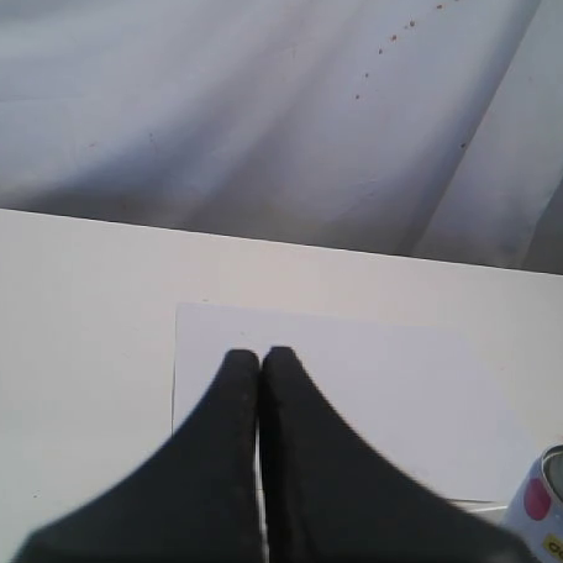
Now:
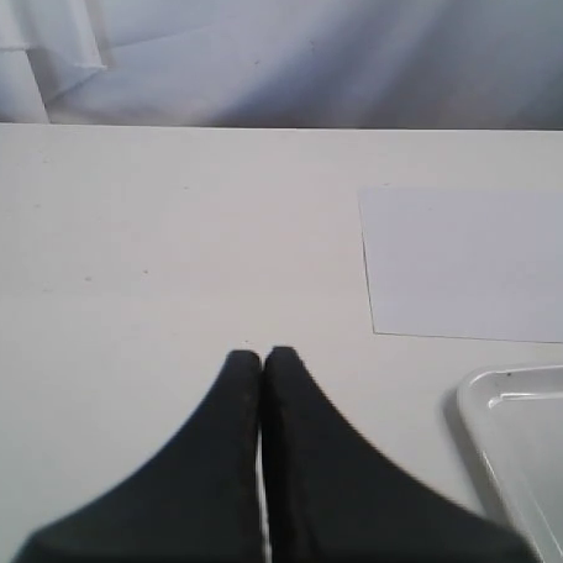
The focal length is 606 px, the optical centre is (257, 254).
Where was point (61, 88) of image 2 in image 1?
out of view
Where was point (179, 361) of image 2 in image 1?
out of view
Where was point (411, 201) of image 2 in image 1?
[227, 323]
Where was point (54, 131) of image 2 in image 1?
out of view
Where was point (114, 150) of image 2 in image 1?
out of view
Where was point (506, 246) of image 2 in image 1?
hidden
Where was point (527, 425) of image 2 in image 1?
out of view
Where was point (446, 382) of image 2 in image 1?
hidden
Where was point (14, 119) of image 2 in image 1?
out of view
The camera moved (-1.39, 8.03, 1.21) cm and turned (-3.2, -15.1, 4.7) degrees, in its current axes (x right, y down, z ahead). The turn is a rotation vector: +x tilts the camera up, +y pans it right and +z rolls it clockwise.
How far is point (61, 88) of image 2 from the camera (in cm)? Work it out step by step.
In image 1: out of view, so can't triangulate
Estimated depth ≈ 93.6 cm
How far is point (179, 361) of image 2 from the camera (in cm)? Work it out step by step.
In image 1: out of view, so can't triangulate
Estimated depth ≈ 40.9 cm
